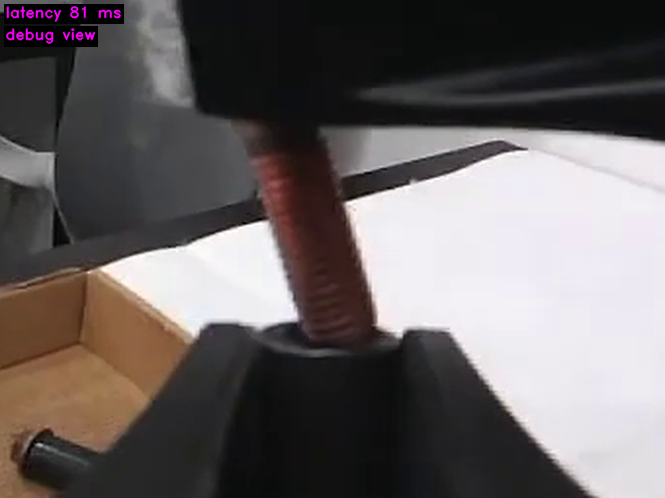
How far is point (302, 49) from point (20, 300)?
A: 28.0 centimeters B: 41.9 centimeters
B
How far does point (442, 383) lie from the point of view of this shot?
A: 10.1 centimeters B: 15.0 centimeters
A
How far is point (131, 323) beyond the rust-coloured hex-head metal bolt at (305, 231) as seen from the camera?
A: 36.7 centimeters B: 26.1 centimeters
A
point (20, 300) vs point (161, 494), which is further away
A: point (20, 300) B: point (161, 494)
A
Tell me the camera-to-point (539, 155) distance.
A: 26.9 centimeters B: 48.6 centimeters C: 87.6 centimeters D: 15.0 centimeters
C
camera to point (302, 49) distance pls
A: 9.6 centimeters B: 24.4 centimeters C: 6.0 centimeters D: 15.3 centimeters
A
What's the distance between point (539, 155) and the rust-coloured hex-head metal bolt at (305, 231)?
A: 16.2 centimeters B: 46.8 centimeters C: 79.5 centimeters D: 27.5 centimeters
C
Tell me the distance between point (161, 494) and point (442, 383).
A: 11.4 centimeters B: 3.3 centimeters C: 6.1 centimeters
B
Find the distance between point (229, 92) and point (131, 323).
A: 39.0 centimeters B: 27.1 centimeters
A
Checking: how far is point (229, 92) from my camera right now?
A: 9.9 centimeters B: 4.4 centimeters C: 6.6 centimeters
A
